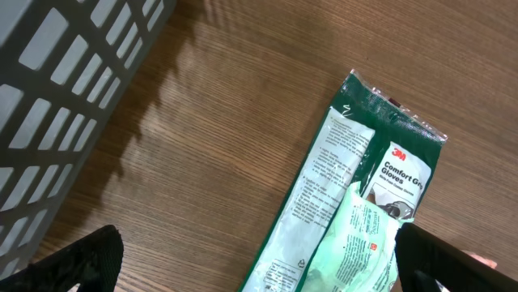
What's the left-right separation from the fingertips to the grid at 76,43? In centimetres, please.
Answer: 9.4 centimetres left
How much space is there between your fingertips and the packet at 369,126? In centimetres, please.
Answer: around 21.8 centimetres
Would a 5 centimetres advance of the TCP along its approach vector fall short of the grid at 76,43? Yes or no?
Answer: yes
by how far is the grid at 76,43 above or below the gripper axis in the wrist cam image
In centimetres, please.
Answer: 6.1 centimetres up
